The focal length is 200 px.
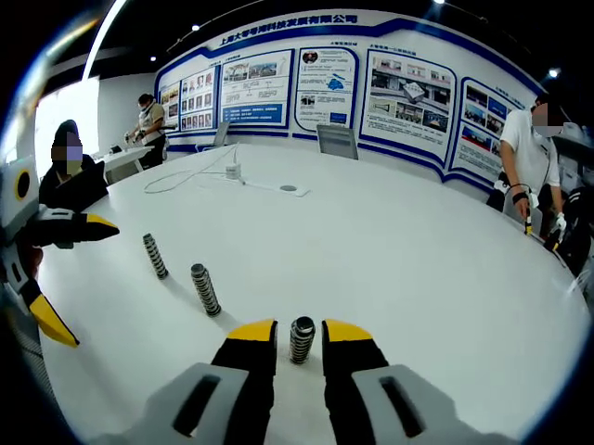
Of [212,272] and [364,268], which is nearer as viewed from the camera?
[212,272]

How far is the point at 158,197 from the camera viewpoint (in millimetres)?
383

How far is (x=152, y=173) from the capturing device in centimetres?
57.3

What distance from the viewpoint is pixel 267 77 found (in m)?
1.849

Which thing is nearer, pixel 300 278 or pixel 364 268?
pixel 300 278

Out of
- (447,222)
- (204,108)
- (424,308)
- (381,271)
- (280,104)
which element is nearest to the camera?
(424,308)

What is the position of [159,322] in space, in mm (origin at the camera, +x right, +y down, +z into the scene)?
(-140, 92, 139)

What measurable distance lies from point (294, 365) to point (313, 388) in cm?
2.6

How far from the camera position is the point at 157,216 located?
12.16 inches

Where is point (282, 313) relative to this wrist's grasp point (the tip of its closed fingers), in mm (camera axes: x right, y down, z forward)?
(-21, 19, 48)

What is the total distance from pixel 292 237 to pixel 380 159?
6.410 ft

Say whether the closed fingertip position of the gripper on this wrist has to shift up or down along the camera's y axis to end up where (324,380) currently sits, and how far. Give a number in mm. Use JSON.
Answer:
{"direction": "down", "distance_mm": 56}

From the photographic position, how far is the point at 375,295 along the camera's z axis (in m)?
0.199

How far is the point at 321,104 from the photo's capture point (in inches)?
71.35

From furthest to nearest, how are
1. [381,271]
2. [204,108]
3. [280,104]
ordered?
[204,108] → [280,104] → [381,271]

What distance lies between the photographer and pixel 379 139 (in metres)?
1.759

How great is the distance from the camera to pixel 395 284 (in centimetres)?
21.5

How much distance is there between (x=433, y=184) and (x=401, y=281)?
761mm

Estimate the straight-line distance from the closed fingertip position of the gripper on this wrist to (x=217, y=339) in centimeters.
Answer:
8.5

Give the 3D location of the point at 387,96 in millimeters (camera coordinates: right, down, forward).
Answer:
(874, -1335, 1483)

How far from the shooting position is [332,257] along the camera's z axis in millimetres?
254

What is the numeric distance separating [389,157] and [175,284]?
211.6 cm

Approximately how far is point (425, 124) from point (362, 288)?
6.734 ft

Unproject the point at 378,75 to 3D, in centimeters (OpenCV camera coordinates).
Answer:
(78.5, -155.9, 139.5)

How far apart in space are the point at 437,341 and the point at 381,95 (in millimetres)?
2115

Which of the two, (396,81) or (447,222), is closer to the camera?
(447,222)

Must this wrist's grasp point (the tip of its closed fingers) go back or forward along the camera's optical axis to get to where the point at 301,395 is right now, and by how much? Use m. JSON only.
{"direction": "back", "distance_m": 0.019}
